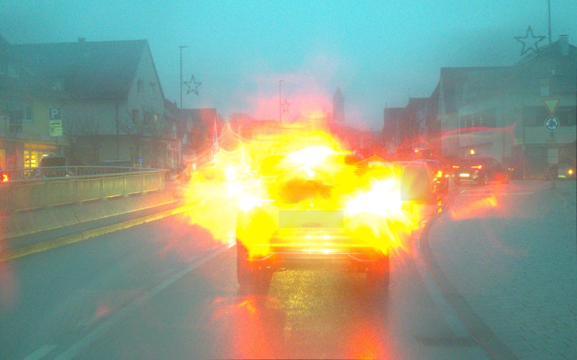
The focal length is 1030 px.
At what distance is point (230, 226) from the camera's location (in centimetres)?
1131

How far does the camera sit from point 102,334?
8.84 meters

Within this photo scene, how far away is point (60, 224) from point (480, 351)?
1377 centimetres

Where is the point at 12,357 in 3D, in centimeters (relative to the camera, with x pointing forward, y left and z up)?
(786, 209, -137)

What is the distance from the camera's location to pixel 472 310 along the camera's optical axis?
34.6 ft

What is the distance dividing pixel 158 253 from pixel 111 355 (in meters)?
9.52

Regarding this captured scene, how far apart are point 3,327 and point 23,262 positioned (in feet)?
21.2

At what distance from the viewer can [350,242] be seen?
11.3m

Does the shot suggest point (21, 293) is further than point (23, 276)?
No

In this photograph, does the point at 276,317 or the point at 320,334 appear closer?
the point at 320,334

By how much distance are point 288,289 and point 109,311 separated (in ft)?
6.83

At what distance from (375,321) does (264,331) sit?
1373mm

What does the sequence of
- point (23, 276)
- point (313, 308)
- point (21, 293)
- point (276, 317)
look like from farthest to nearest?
1. point (23, 276)
2. point (21, 293)
3. point (313, 308)
4. point (276, 317)

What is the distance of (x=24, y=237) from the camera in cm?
1822

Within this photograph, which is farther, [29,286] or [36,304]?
[29,286]

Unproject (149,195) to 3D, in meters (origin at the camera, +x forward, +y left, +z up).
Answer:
(28.72, 3.84, -0.52)

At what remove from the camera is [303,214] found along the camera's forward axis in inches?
448

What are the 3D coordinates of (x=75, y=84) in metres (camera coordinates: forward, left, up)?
(49.63, 10.18, 4.41)

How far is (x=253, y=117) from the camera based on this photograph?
1138 centimetres

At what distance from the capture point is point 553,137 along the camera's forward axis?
41959mm

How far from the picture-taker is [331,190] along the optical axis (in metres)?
11.3

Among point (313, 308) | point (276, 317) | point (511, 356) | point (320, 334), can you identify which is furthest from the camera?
point (313, 308)

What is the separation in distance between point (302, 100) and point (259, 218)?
1378 mm
